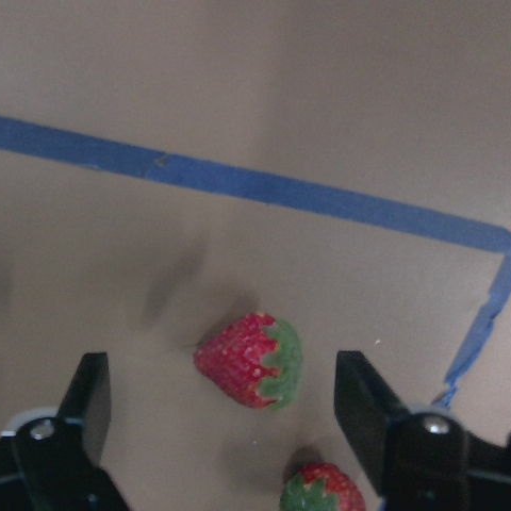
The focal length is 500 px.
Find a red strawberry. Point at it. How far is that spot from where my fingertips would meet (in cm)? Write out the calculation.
Where the fingertips would meet: pixel (222, 374), depth ≈ 15.9 cm
Red strawberry: pixel (252, 359), depth ≈ 16.0 cm
Ahead = object depth - fingertip depth = 16.0 - 15.9 = 0.1 cm
Right of the fingertips ≈ 1.0 cm
Down from the fingertips ≈ -0.5 cm
Straight-line distance = √(ahead² + right² + down²) = √(0.1² + 1.0² + (-0.5)²) = 1.1 cm
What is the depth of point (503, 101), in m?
0.164
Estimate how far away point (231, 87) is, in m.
0.153
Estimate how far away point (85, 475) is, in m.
0.084
